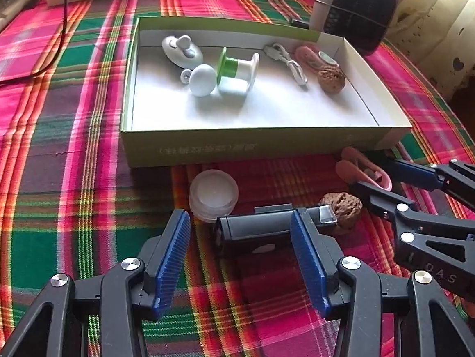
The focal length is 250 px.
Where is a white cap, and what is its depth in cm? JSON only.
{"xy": [214, 195], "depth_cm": 13.5}
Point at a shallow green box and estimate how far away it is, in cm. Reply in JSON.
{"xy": [260, 145], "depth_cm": 15.9}
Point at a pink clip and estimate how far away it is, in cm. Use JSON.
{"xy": [362, 171], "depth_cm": 18.1}
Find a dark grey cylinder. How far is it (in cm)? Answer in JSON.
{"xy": [260, 227], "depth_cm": 12.2}
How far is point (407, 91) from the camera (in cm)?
31.9
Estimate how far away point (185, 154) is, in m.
0.15
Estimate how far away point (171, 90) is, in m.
0.20
